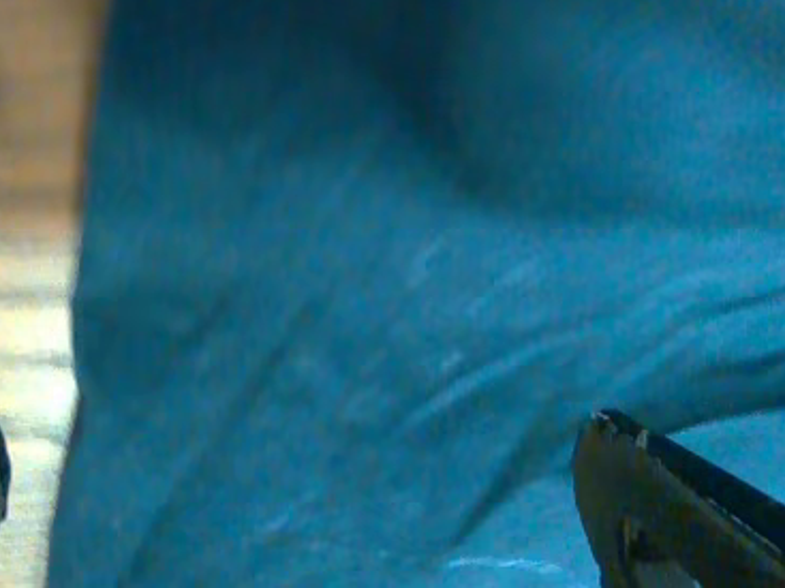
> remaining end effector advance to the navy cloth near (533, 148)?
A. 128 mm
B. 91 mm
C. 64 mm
C
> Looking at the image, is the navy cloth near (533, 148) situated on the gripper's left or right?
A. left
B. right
B
